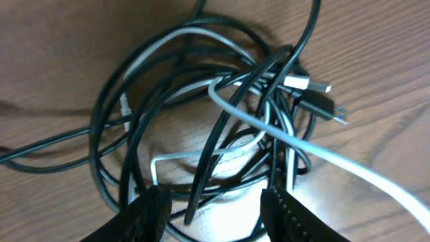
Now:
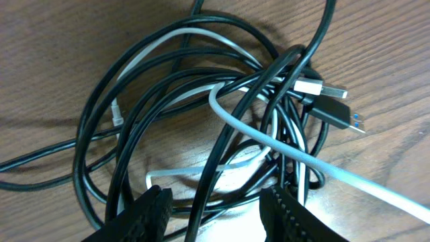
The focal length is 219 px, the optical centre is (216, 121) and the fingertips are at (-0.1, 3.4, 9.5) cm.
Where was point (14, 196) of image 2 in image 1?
[31, 178]
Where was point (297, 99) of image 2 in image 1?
[288, 94]
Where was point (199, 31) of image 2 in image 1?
[201, 31]
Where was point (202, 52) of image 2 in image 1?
[203, 50]
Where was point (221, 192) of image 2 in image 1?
[218, 178]
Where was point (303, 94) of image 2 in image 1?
[292, 89]
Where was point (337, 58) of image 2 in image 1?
[325, 57]
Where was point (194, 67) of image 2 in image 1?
[195, 63]
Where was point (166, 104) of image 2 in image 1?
[170, 97]
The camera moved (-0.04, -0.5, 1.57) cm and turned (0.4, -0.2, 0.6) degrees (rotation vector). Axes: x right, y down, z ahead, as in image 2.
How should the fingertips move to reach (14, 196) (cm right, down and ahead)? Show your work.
In image 1: (31, 178)
Lens distortion: small
Corrected for the turn = (31, 178) rotated by (-0.4, 0.2, -0.6) degrees = (33, 181)
Parallax in x = 33 - 14 = 19 px
Pixels from centre = 33 - 216 = -183 px
Depth = (focal length * move right - pixels from centre * move ahead) / parallax = (219 * (-0.04) - (-183) * 1.57) / 19 = (-8.76 - (-287.31)) / 19 = 278.55 / 19 = 14.7 cm
Right of the camera ~ -13.7 cm
Down from the camera ~ 5.1 cm
Offset = (right, down, depth) - fingertips = (-13.7, 5.1, 14.7) - (-0.1, 3.4, 9.5) = (-13.6, 1.7, 5.2) cm
Between the fingers? no
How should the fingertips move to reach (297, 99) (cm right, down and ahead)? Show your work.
In image 1: (288, 94)
Lens distortion: small
Corrected for the turn = (288, 94) rotated by (-0.4, 0.2, -0.6) degrees = (289, 95)
Parallax in x = 289 - 297 = -8 px, too small to triangulate
Depth ~ 13.5 cm
Right of the camera = (x - centre x) * depth / focal length = (297 - 216) * 13.5 / 219 = 5.0 cm
Down from the camera = (y - centre y) * depth / focal length = (99 - 121) * 13.5 / 219 = -1.4 cm
Offset = (right, down, depth) - fingertips = (5.0, -1.4, 13.5) - (-0.1, 3.4, 9.5) = (5.1, -4.8, 4.0) cm
Between the fingers? no
